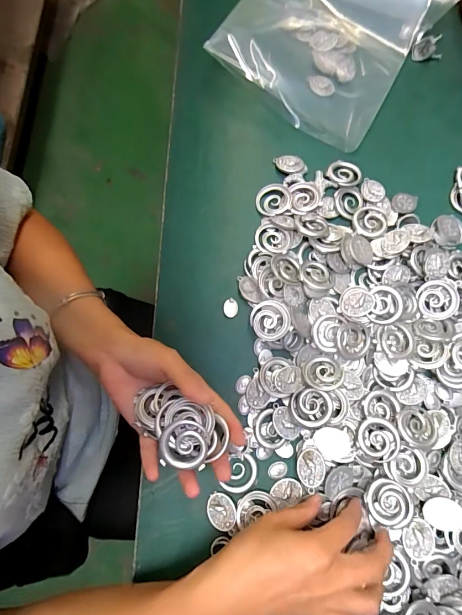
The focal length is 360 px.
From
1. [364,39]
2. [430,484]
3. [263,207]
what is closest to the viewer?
[430,484]

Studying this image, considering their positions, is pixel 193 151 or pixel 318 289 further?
pixel 193 151

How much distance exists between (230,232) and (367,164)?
18.0 centimetres

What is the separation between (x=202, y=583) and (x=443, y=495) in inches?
8.82

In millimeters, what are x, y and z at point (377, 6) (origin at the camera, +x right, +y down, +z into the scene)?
(188, -386, 467)

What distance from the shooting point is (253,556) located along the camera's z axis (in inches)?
10.34

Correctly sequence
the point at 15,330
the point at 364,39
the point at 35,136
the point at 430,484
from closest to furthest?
1. the point at 15,330
2. the point at 430,484
3. the point at 364,39
4. the point at 35,136

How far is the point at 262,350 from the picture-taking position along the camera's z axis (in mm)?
372

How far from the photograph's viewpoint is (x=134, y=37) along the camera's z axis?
1.390m

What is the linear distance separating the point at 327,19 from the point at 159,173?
2.752 ft

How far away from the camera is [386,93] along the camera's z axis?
1.407 feet

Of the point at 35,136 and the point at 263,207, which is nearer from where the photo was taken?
the point at 263,207

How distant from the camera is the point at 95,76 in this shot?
1.379 m

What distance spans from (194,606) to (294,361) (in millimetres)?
210

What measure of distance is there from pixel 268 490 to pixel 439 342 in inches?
8.56

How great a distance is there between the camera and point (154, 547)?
0.329 metres

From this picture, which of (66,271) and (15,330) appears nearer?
(15,330)

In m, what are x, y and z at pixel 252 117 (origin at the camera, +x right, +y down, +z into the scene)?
(0.027, -0.233, 0.448)

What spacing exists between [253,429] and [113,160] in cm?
114.4

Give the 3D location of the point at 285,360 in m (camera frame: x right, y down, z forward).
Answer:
(0.055, 0.054, 0.366)

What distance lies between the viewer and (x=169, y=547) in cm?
32.8

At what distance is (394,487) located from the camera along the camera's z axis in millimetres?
329

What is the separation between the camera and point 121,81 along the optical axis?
1.362 m
